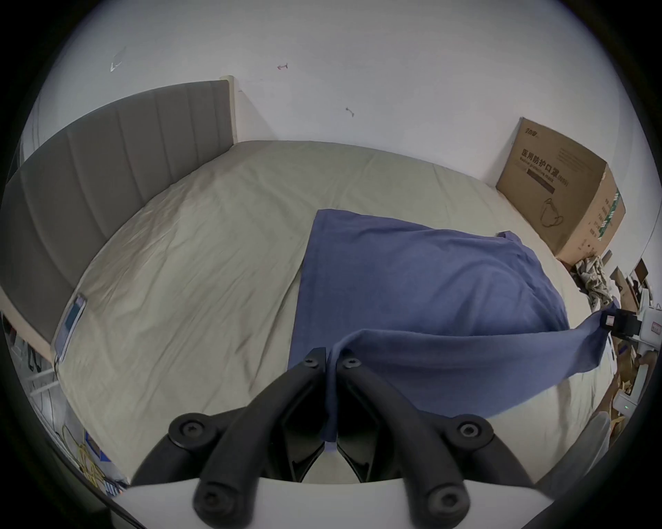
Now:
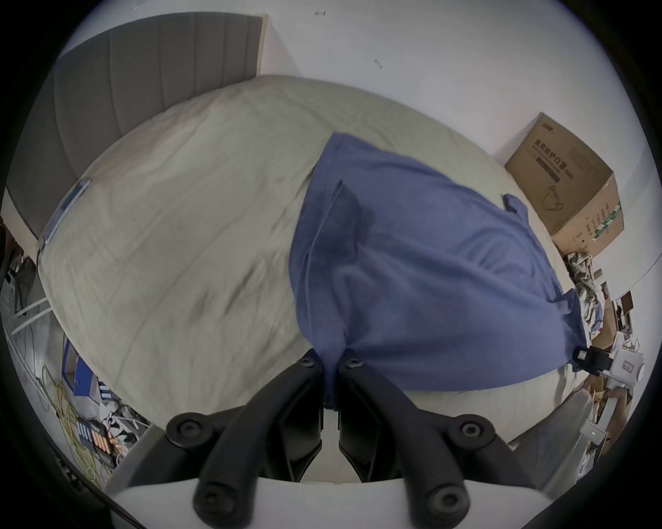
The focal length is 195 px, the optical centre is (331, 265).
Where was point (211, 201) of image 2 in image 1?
[192, 365]
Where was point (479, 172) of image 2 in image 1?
[471, 221]
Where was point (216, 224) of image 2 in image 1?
[201, 393]
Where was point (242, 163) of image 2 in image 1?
[211, 312]
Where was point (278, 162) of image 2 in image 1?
[243, 307]
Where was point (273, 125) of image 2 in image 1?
[239, 240]
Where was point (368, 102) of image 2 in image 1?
[345, 162]
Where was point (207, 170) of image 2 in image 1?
[182, 322]
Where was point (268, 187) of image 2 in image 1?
[237, 348]
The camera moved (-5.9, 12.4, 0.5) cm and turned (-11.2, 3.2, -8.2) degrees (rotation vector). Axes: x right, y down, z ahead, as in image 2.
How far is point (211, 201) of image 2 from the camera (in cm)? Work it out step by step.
Match in image 1: (192, 365)
Lens distortion: too large to triangulate
Depth ≈ 17.1 cm
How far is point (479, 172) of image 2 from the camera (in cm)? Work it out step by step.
Match in image 1: (471, 221)
Lens distortion: too large to triangulate
Depth ≈ 43.3 cm
